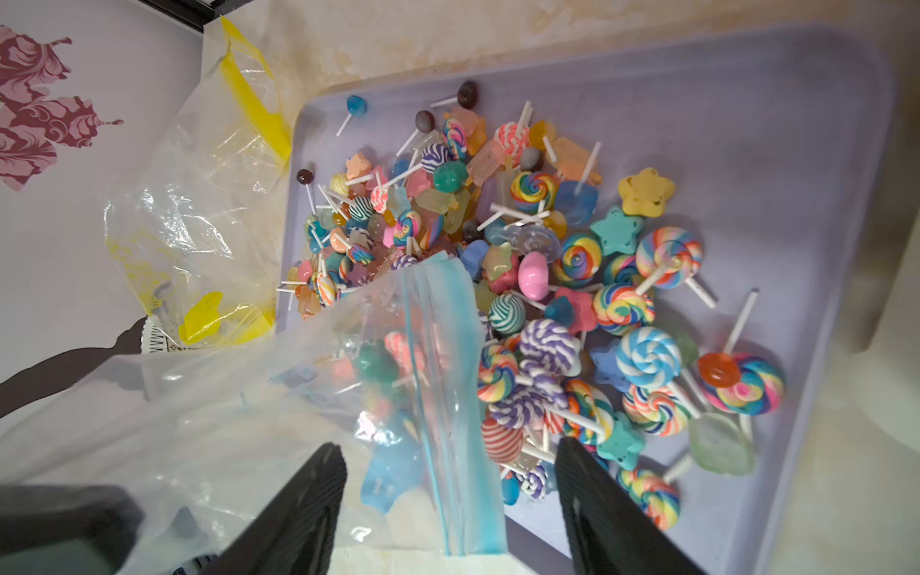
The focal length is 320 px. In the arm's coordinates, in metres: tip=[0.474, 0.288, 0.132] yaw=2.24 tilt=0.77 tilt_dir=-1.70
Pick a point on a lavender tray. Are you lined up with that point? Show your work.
Lavender tray: at (747, 123)
Where the gripper would land if it went straight down: (541, 397)
Offset right in the picture ≈ 0.085 m
Offset up in the picture ≈ 0.120 m
Picture right, in the arm's axes = (cos(yaw), sin(yaw)) = (cos(2.24), sin(2.24)) = (-0.620, 0.784)
Picture up, in the arm's axes = (-sin(yaw), cos(yaw)) = (-0.784, -0.620)
Move = offset right * picture right + offset up * picture up = 0.085 * (-0.620, 0.784) + 0.120 * (-0.784, -0.620) = (-0.147, -0.008) m
Goal = tip + move = (0.474, 0.288) + (-0.147, -0.008) = (0.327, 0.280) m
Distance to move = sqrt((-0.147)^2 + (-0.008)^2) = 0.147 m
Lined up (within 0.02 m)? 0.147 >= 0.02, so no
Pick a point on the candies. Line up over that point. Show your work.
Candies: at (533, 276)
Where the gripper would land if it went straight down: (541, 397)
Offset right in the picture ≈ -0.002 m
Offset up in the picture ≈ 0.057 m
Picture right, in the arm's axes = (cos(yaw), sin(yaw)) = (cos(2.24), sin(2.24)) = (-0.620, 0.784)
Picture up, in the arm's axes = (-sin(yaw), cos(yaw)) = (-0.784, -0.620)
Move = offset right * picture right + offset up * picture up = -0.002 * (-0.620, 0.784) + 0.057 * (-0.784, -0.620) = (-0.043, -0.037) m
Goal = tip + move = (0.474, 0.288) + (-0.043, -0.037) = (0.431, 0.251) m
Distance to move = sqrt((-0.043)^2 + (-0.037)^2) = 0.057 m
Lined up already (within 0.02 m)? 0.057 >= 0.02, so no
